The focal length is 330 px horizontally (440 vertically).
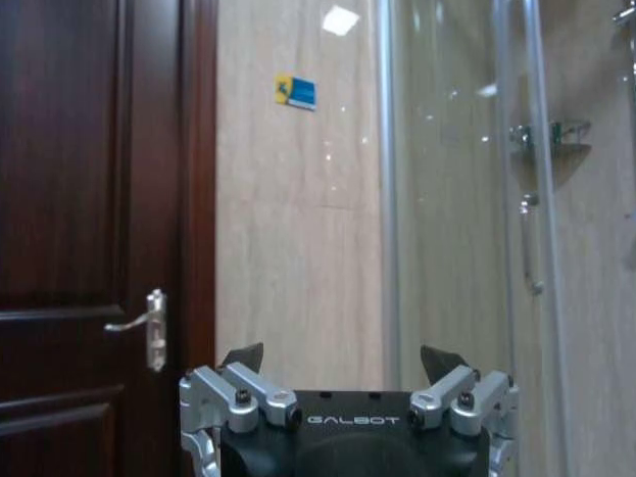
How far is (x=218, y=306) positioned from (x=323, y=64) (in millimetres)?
589

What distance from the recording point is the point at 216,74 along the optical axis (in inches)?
32.59

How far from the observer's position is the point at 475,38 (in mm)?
794

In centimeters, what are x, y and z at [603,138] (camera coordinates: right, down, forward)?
(107.0, -28.1, 121.2)

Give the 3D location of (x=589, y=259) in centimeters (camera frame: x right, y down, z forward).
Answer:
(103.3, 6.1, 122.9)

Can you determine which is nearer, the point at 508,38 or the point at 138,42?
the point at 508,38

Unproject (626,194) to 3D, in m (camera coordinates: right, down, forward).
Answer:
(1.093, -0.116, 1.146)

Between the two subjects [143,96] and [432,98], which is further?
[432,98]

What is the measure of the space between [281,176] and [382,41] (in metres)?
0.493

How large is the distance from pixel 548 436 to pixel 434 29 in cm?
79.9

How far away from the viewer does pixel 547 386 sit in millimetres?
629

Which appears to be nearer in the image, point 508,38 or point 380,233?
point 508,38

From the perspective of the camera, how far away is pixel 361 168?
1005 mm

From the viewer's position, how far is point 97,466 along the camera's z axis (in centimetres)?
73.9

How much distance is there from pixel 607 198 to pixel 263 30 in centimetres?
128.7

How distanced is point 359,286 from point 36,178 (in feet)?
2.606

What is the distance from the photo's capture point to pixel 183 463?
0.736m

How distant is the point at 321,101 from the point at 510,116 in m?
0.489

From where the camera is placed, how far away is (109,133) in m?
0.795

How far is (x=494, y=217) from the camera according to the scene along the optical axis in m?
0.723

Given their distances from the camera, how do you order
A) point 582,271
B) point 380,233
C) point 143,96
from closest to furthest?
point 143,96 < point 380,233 < point 582,271

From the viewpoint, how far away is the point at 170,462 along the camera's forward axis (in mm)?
793

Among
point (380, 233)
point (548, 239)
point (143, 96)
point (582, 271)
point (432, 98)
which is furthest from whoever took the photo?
point (582, 271)
